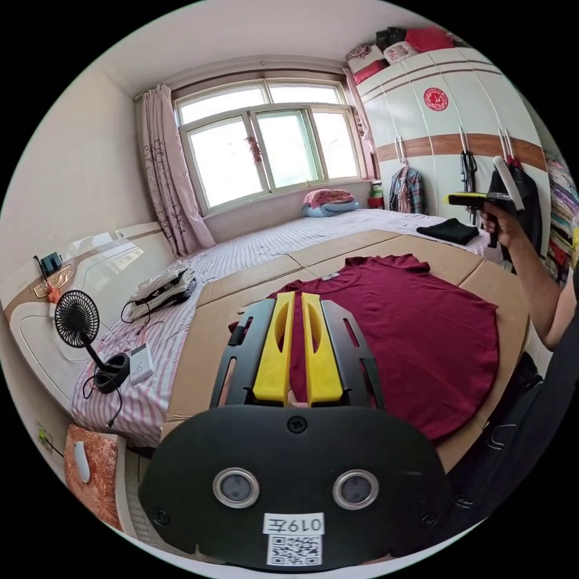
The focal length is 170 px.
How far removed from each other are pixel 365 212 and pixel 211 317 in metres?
2.284

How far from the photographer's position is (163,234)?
6.481 feet

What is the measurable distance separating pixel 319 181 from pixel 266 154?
3.599ft

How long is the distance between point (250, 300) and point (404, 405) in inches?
25.99

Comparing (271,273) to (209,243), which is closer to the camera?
(271,273)

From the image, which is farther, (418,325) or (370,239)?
(370,239)

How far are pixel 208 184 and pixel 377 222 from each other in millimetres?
2699

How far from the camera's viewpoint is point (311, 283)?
713mm

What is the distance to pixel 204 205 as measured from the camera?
2.458 metres

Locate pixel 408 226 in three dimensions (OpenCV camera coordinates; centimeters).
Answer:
(104.3, -60.4, 124.4)

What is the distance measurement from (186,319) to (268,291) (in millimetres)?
438

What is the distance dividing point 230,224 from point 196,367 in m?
2.524

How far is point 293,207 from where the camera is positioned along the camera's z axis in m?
2.663

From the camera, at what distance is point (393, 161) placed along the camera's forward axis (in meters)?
2.057

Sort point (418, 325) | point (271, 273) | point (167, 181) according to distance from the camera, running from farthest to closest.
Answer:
point (167, 181) > point (271, 273) > point (418, 325)

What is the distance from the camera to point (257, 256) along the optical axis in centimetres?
140.6

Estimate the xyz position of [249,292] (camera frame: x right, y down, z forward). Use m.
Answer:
(-0.202, -0.009, 0.806)

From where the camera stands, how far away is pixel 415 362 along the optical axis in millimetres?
295

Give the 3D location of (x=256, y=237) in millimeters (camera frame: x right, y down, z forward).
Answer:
(-469, -736, 2132)

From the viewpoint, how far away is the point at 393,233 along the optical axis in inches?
42.42

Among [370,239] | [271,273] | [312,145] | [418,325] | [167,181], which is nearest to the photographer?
[418,325]

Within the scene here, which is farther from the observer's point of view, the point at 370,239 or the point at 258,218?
the point at 258,218

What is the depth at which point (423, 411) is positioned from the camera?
20.6 centimetres
